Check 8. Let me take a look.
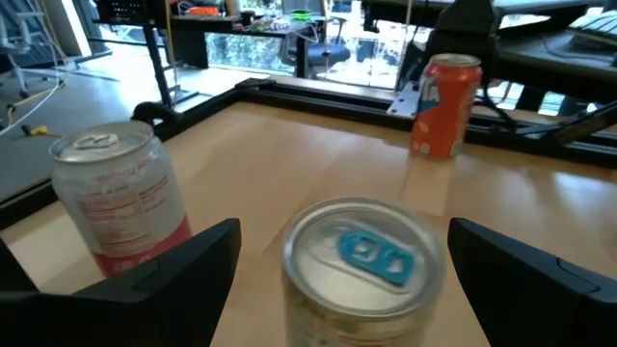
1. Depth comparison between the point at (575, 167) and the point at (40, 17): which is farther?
point at (40, 17)
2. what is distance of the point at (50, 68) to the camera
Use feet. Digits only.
11.7
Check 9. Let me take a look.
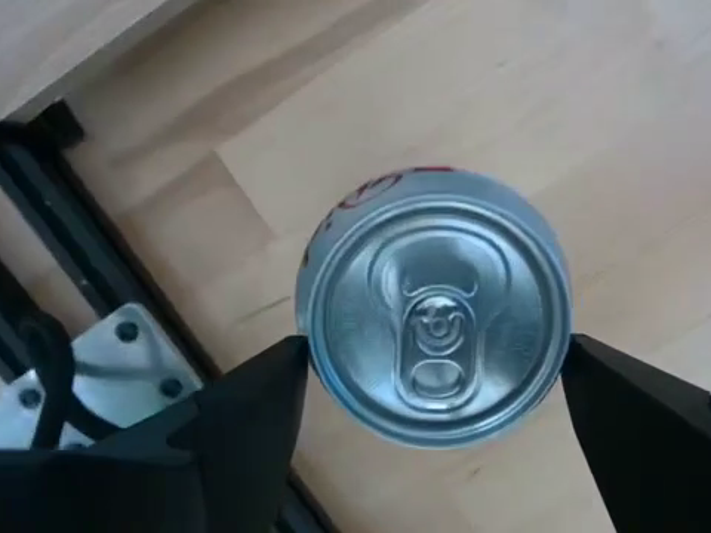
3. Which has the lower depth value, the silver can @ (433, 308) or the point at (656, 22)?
silver can @ (433, 308)
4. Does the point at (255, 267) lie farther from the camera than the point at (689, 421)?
Yes.
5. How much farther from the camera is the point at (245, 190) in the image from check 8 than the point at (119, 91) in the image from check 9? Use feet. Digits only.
0.5
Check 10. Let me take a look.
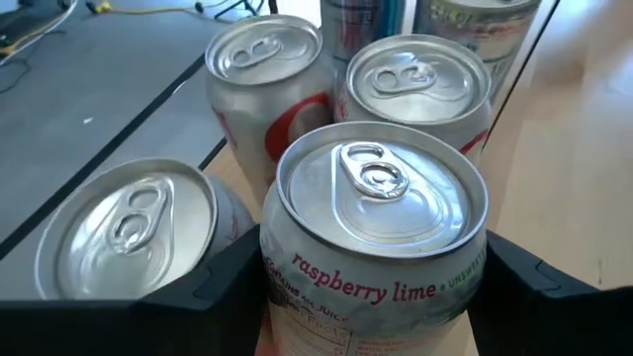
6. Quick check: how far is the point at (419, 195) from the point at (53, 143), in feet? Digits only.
6.7
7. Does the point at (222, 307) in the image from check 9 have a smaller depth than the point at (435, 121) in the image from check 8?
Yes.
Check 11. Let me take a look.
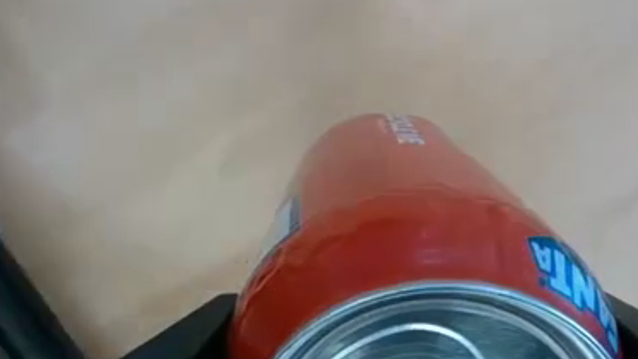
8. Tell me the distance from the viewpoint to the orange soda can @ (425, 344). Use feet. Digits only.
0.2
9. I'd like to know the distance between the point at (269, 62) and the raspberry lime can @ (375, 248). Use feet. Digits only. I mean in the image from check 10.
0.3
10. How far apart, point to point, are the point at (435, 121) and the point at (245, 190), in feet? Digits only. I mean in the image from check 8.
0.8
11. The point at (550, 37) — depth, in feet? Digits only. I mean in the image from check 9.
0.7
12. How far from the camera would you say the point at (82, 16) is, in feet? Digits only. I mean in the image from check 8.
12.5
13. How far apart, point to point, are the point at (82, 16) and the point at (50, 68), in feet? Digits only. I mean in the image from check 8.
2.6
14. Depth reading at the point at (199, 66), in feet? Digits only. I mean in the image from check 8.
12.3
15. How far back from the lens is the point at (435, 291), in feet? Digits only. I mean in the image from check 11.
0.2
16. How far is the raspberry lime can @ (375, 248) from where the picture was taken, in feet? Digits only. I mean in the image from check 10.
0.2
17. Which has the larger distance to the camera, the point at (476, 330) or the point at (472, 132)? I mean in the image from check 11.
point at (472, 132)
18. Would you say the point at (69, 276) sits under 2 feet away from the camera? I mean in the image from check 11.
Yes.
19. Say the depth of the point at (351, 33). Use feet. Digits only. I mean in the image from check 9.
0.7
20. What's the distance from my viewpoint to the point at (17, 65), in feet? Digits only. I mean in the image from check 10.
6.7
